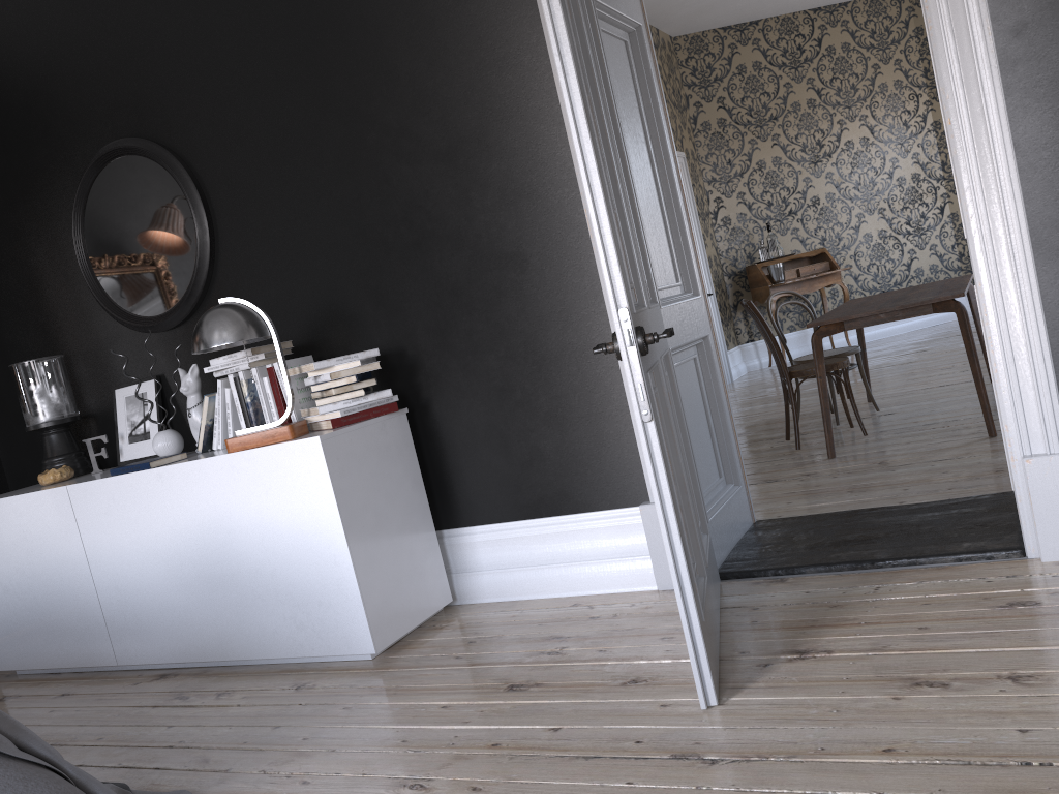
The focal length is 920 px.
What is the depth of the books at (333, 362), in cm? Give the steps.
Edge pixels: (288, 373), (379, 354)
Real size ≈ 37.8 cm
Size in pixels = √((379 - 288)² + (373 - 354)²) = 93 px
Distance from the camera = focal length · real size / size in pixels = 920 · 37.8 / 93 = 373.9 cm
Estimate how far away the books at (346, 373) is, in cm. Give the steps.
Edge pixels: (304, 380), (379, 364)
Real size ≈ 31.2 cm
Size in pixels = √((379 - 304)² + (380 - 364)²) = 77 px
Distance from the camera = focal length · real size / size in pixels = 920 · 31.2 / 77 = 372.8 cm
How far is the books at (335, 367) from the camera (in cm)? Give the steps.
Edge pixels: (302, 371), (379, 355)
Real size ≈ 32.1 cm
Size in pixels = √((379 - 302)² + (371 - 355)²) = 79 px
Distance from the camera = focal length · real size / size in pixels = 920 · 32.1 / 79 = 373.8 cm
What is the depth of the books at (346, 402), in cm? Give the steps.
Edge pixels: (303, 417), (392, 394)
Real size ≈ 37.6 cm
Size in pixels = √((392 - 303)² + (417 - 394)²) = 92 px
Distance from the camera = focal length · real size / size in pixels = 920 · 37.6 / 92 = 376.0 cm
